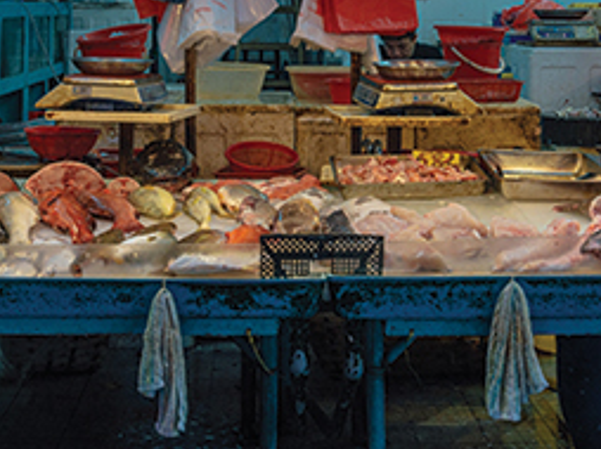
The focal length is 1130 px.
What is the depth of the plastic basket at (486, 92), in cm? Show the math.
Edges: (457, 85), (523, 83)
Actual span ~ 37.7 cm
Span in the image = sqrt((523 - 457)**2 + (85 - 83)**2) = 66 px
Distance from the camera = focal length * actual span / span in the image = 1130 * 37.7 / 66 = 645.5 cm
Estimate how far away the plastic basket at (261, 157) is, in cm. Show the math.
Edges: (224, 156), (298, 159)
Actual span ~ 36.4 cm
Span in the image = sqrt((298 - 224)**2 + (159 - 156)**2) = 74 px
Distance from the camera = focal length * actual span / span in the image = 1130 * 36.4 / 74 = 555.8 cm
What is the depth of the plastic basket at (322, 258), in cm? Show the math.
Edges: (260, 255), (384, 255)
Actual span ~ 38.6 cm
Span in the image = 384 - 260 = 124 px
Distance from the camera = focal length * actual span / span in the image = 1130 * 38.6 / 124 = 351.8 cm
